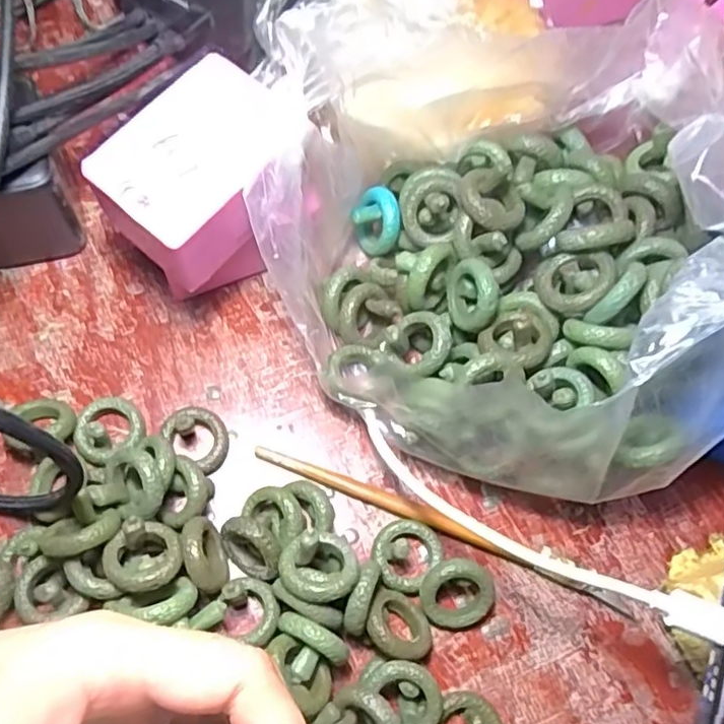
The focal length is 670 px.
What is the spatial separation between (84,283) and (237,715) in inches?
7.86

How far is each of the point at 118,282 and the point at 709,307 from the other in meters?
0.226

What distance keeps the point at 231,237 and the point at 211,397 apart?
67mm

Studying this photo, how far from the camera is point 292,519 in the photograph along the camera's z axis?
0.238m

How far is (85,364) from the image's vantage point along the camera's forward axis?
274 mm

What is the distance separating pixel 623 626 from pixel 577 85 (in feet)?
0.695

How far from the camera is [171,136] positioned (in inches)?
9.55

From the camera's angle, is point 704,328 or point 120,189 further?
point 120,189

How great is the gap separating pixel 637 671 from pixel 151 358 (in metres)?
0.229

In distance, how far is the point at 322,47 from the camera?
23.7cm

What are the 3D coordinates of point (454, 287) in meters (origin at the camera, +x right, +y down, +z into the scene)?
(0.036, -0.027, 0.274)

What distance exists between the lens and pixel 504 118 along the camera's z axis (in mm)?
296

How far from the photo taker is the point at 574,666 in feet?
0.805

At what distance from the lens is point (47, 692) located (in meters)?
0.147

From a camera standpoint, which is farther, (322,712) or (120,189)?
(120,189)

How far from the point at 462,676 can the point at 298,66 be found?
222mm

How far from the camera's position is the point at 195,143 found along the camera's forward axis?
24.3 cm

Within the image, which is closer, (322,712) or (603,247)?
(322,712)

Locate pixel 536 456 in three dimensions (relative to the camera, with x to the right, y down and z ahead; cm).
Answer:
(6.4, 3.7, 25.1)

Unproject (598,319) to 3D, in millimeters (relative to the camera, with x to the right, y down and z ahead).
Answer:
(84, -13, 250)

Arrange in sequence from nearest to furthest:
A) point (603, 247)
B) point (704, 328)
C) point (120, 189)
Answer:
1. point (704, 328)
2. point (120, 189)
3. point (603, 247)

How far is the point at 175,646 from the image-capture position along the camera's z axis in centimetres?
16.3

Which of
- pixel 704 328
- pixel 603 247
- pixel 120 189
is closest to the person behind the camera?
pixel 704 328
